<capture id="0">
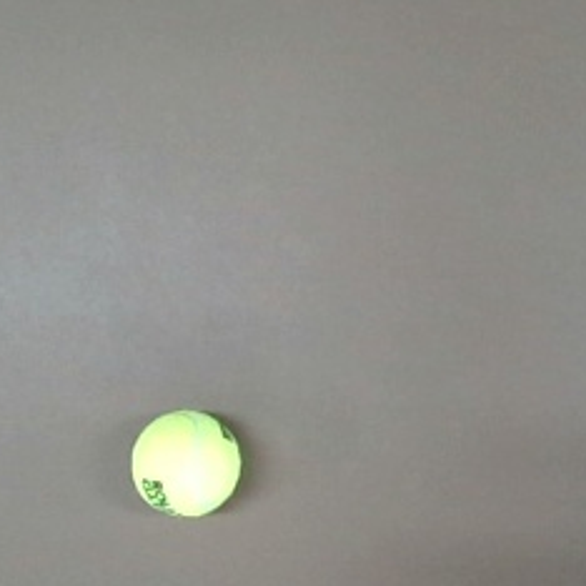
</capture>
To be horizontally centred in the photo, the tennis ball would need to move right.
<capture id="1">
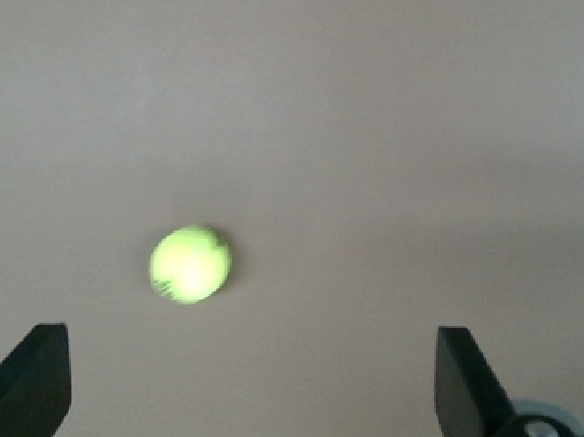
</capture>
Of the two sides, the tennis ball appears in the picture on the left.
